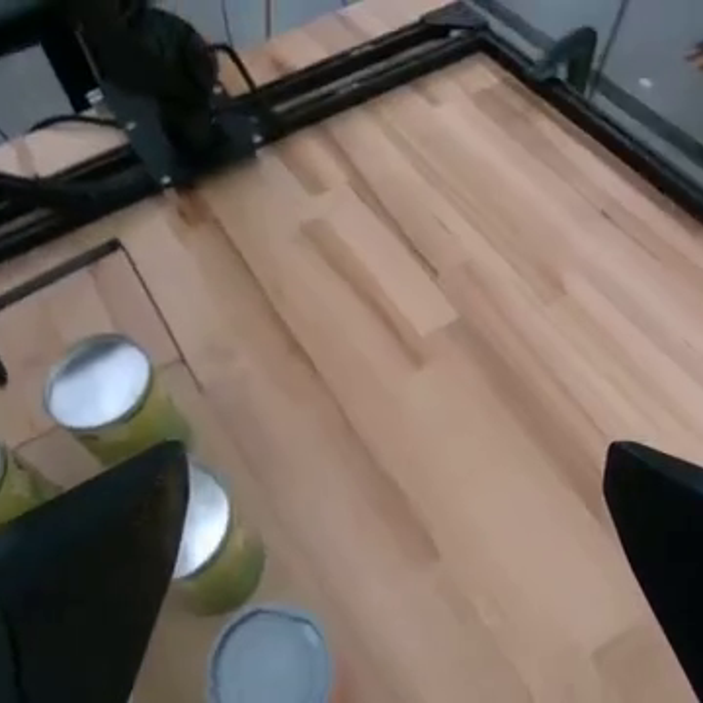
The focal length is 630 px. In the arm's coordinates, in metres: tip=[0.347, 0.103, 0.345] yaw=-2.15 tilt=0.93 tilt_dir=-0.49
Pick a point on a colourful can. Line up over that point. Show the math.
Colourful can: pixel (219, 567)
Spot straight below the gripper: (426, 677)
Gap right in the image ≈ -0.107 m
Gap up in the image ≈ 0.043 m
Image right, in the arm's axes = (cos(yaw), sin(yaw)) = (cos(-2.15), sin(-2.15)) = (-0.547, -0.837)
Image up, in the arm's axes = (-sin(yaw), cos(yaw)) = (0.837, -0.547)
Move = gap right × image right + gap up × image up = -0.107 × (-0.547, -0.837) + 0.043 × (0.837, -0.547) = (0.095, 0.066) m
New position = tip + move = (0.347, 0.103) + (0.095, 0.066) = (0.442, 0.169) m
Length of the move = √(0.095² + 0.066²) = 0.116 m
Lined up to begin with (within 0.02 m)? 0.116 ≥ 0.02, so no
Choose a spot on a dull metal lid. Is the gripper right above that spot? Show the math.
Dull metal lid: pixel (102, 373)
Spot straight below the gripper: (426, 677)
Gap right in the image ≈ -0.190 m
Gap up in the image ≈ 0.159 m
Image right, in the arm's axes = (cos(yaw), sin(yaw)) = (cos(-2.15), sin(-2.15)) = (-0.547, -0.837)
Image up, in the arm's axes = (-sin(yaw), cos(yaw)) = (0.837, -0.547)
Move = gap right × image right + gap up × image up = -0.190 × (-0.547, -0.837) + 0.159 × (0.837, -0.547) = (0.237, 0.072) m
New position = tip + move = (0.347, 0.103) + (0.237, 0.072) = (0.584, 0.175) m
Length of the move = √(0.237² + 0.072²) = 0.248 m
Lined up (within 0.02 m)? 0.248 ≥ 0.02, so no
